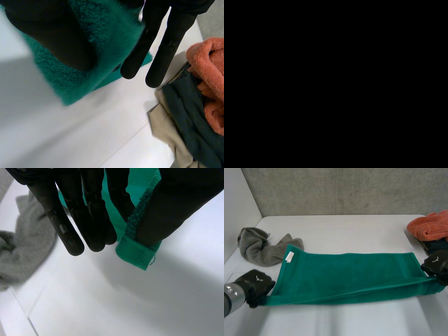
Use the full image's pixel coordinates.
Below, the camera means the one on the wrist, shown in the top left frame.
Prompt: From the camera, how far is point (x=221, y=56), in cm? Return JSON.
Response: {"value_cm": 23.9}

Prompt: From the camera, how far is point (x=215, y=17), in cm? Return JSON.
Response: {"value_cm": 54.0}

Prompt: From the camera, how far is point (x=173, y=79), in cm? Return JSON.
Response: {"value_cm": 36.9}

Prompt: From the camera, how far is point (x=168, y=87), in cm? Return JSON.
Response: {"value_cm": 31.3}

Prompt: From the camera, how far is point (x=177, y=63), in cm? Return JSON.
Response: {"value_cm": 40.9}

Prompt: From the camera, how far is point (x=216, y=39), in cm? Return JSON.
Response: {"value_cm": 23.1}

